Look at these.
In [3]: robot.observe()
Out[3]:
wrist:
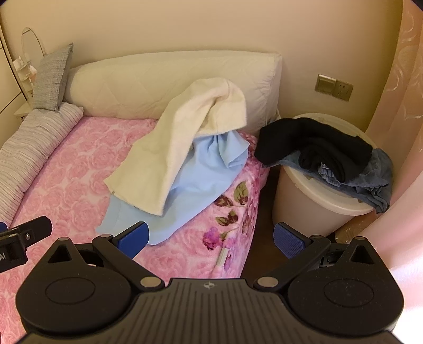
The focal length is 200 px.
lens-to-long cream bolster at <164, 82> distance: 66 centimetres
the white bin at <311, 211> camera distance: 57 centimetres
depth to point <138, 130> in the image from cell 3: 75 centimetres
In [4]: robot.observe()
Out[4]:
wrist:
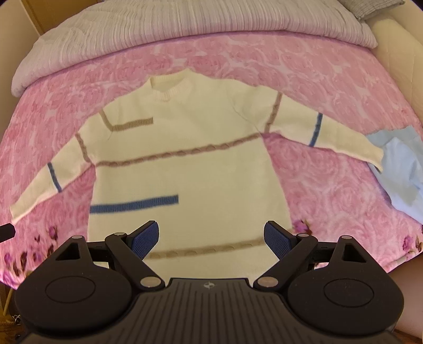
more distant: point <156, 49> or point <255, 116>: point <156, 49>
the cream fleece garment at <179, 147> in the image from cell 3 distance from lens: 50 centimetres
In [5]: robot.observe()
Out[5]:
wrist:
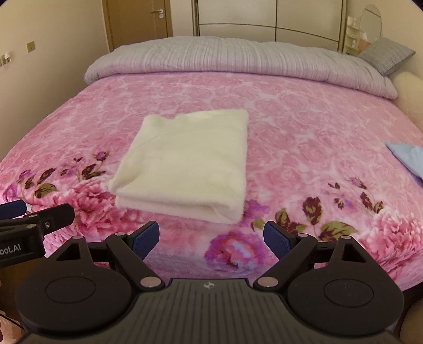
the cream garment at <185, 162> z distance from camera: 31 centimetres
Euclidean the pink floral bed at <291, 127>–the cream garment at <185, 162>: 37 centimetres
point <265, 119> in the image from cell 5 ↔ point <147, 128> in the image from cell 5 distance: 35 centimetres
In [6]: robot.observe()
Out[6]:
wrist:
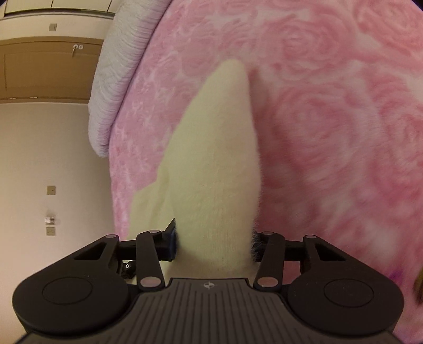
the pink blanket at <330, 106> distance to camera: 14 centimetres
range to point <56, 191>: 138 centimetres
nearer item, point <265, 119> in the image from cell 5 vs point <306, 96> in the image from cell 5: point <265, 119> in the image from cell 5
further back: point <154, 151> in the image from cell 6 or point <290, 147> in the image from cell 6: point <154, 151> in the image from cell 6
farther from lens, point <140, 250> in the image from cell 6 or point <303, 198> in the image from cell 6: point <303, 198> in the image from cell 6
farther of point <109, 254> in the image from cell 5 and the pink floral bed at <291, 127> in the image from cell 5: the pink floral bed at <291, 127> in the image from cell 5
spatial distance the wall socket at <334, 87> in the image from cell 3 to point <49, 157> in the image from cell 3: 135 centimetres
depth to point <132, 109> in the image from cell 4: 50 centimetres
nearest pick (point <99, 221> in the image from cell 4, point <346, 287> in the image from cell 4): point <346, 287> in the image from cell 4
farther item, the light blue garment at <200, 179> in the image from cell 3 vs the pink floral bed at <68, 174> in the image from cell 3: the pink floral bed
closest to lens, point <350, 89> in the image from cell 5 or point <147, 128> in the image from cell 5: point <147, 128> in the image from cell 5
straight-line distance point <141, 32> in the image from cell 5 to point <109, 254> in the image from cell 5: 265 centimetres
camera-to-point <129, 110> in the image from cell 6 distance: 71 centimetres
